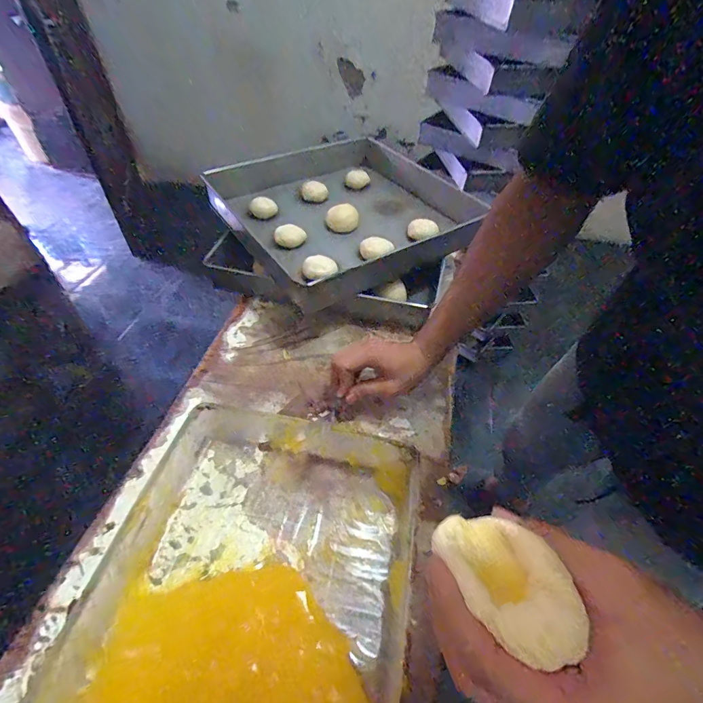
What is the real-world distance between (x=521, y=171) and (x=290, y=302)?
76.7 centimetres

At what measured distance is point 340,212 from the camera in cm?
74.6

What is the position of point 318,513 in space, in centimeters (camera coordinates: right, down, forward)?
(-3.9, 19.1, 45.5)

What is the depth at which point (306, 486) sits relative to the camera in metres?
0.474

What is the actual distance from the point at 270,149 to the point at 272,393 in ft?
1.795

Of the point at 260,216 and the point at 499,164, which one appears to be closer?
the point at 260,216

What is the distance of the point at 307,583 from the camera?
1.336 feet

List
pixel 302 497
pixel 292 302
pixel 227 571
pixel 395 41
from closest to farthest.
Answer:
pixel 227 571, pixel 302 497, pixel 292 302, pixel 395 41

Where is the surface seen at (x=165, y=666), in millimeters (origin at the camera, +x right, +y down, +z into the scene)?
(-170, 287, 351)

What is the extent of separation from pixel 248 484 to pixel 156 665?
0.595ft

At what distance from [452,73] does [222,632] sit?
119.8 centimetres

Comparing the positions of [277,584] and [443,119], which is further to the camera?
[443,119]

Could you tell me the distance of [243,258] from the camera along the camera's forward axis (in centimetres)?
70.7

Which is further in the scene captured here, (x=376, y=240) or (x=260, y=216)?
(x=260, y=216)

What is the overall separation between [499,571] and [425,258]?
54.6 cm

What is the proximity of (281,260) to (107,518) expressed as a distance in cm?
47.6

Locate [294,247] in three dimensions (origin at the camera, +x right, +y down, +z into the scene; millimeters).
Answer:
(-105, -194, 714)

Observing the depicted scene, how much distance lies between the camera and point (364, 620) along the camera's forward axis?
0.385 m

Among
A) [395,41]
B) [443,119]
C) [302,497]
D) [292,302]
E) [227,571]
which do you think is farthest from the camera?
[443,119]

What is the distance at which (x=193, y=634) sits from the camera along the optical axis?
0.370 meters

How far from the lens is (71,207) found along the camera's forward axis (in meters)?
0.505

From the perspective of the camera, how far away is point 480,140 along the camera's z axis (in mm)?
1019

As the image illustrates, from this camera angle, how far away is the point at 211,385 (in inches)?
22.70
